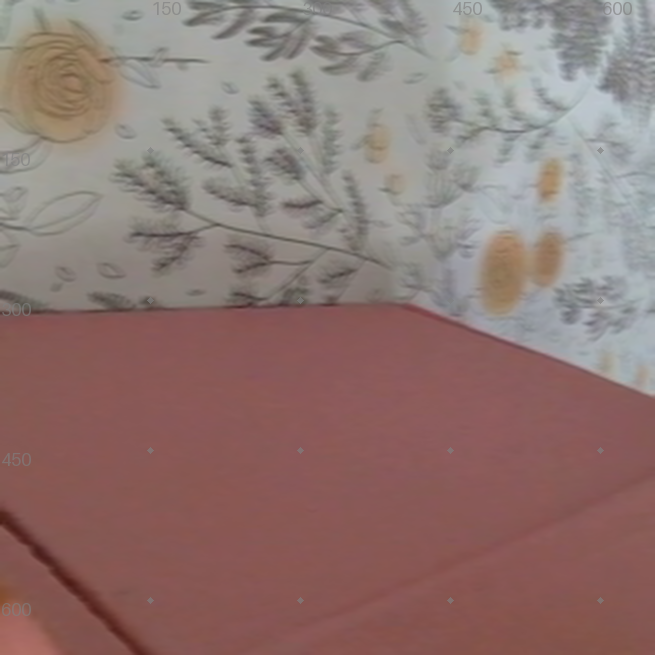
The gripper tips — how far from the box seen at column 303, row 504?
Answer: From the end effector fingertips to the box seen at column 303, row 504 it is 3 centimetres.
